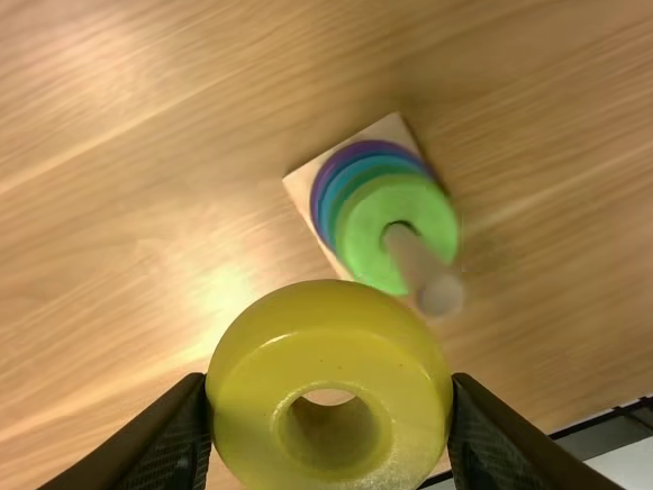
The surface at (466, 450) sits 8 centimeters from the camera.
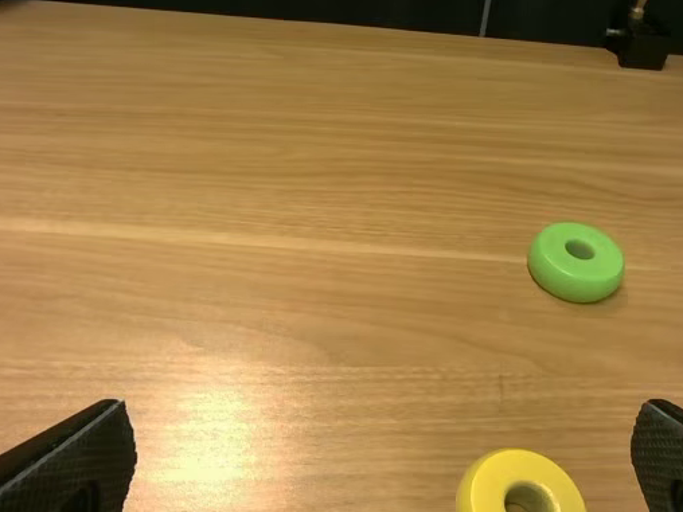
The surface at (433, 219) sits 33 centimeters from the camera.
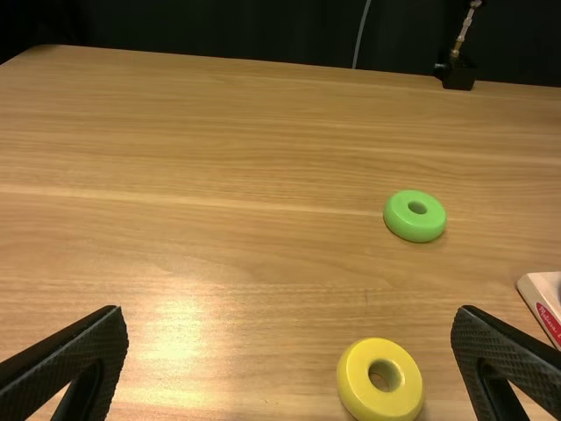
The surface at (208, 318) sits 23 centimeters from the camera.
